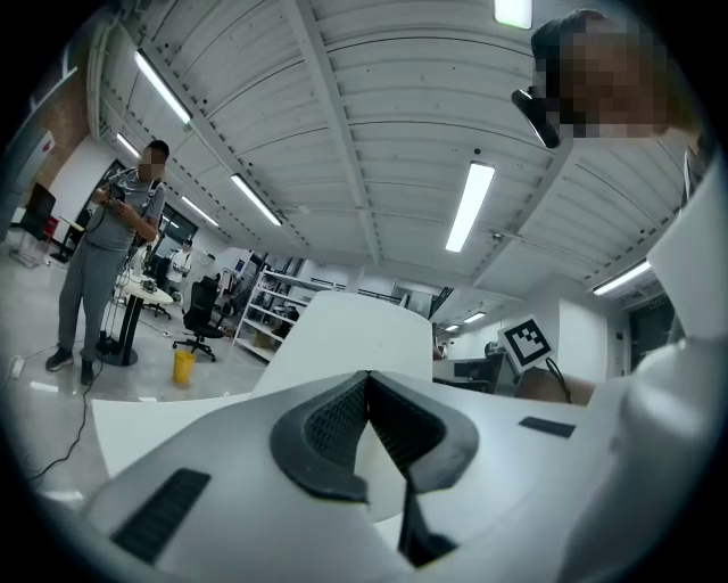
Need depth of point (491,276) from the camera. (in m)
2.717 m
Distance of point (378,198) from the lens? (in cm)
218.8 cm
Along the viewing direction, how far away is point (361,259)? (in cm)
377.4 cm
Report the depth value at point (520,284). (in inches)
100.7 in
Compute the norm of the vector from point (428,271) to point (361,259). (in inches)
58.0 in
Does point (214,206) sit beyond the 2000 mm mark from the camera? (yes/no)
yes
